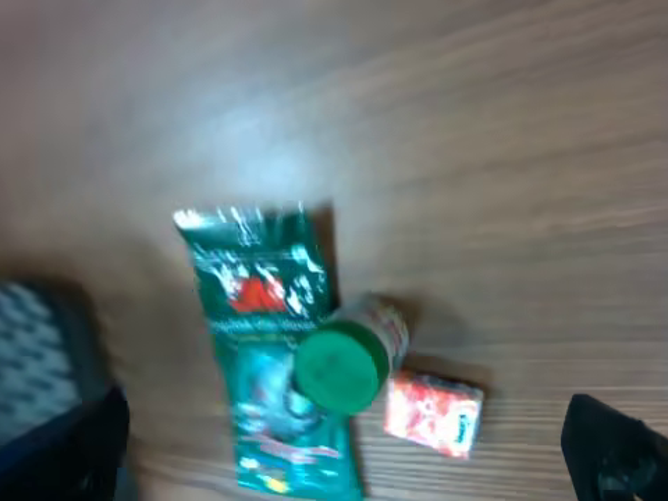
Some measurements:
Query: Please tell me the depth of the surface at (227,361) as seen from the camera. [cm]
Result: 44.4
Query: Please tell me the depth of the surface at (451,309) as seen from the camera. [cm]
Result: 36.0
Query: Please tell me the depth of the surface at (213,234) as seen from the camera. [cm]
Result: 41.5
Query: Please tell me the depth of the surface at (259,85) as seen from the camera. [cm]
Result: 38.5
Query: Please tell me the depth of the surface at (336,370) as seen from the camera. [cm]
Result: 31.6
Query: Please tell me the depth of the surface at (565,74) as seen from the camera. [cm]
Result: 29.3
